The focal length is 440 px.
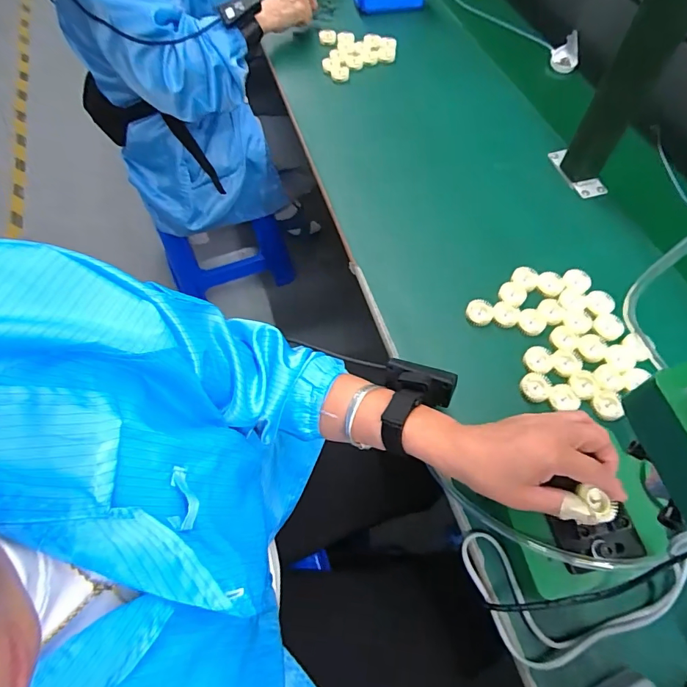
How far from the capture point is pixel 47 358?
0.24 metres

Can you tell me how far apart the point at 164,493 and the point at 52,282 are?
0.14m

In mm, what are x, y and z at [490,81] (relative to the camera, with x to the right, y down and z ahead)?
(240, -428, 714)

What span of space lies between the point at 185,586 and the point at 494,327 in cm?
42.7

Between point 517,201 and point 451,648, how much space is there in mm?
617

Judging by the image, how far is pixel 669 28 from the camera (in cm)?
47.9

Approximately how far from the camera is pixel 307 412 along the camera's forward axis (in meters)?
0.43

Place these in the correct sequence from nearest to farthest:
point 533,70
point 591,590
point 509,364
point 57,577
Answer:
point 57,577, point 591,590, point 509,364, point 533,70

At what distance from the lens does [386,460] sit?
0.66m

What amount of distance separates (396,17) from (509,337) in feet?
2.38

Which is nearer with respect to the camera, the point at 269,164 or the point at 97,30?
the point at 97,30

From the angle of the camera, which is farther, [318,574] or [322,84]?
[322,84]

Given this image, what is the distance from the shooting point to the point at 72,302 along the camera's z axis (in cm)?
25.0

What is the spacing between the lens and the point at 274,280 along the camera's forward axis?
1.45 m

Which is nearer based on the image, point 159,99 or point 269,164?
point 159,99

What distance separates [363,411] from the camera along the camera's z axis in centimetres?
40.8

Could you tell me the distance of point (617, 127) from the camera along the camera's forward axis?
58.2 cm

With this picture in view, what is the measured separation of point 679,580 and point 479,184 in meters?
0.54

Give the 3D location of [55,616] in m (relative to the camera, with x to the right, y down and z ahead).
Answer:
(-0.132, 0.125, 0.201)

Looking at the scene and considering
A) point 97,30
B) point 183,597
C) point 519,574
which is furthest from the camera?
point 97,30

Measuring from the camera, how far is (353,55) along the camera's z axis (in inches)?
31.08

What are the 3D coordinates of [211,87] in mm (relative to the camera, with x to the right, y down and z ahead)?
(-231, -445, 762)

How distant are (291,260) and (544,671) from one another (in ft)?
4.09
